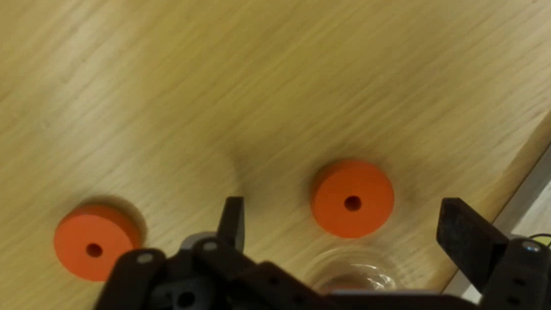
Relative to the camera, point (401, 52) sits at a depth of 0.149 m.
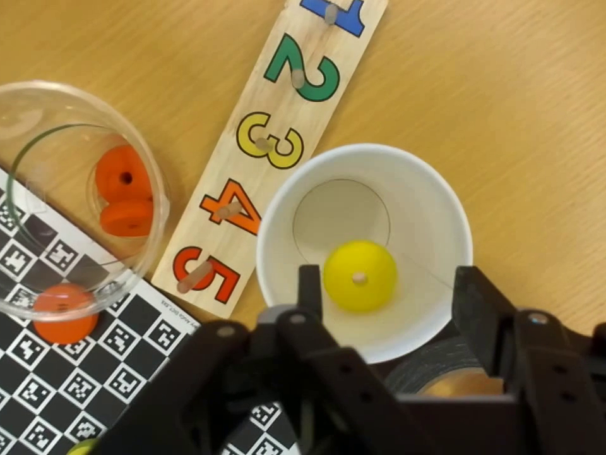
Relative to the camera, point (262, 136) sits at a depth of 0.275 m.
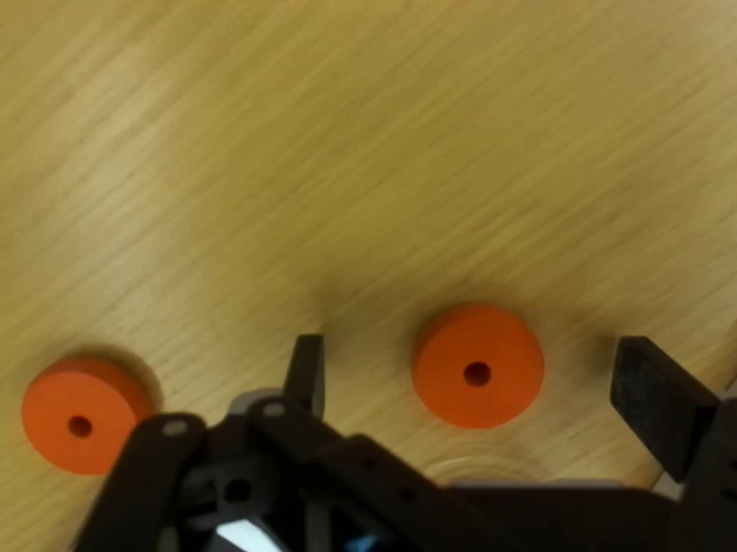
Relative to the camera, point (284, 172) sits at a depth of 0.153 m.
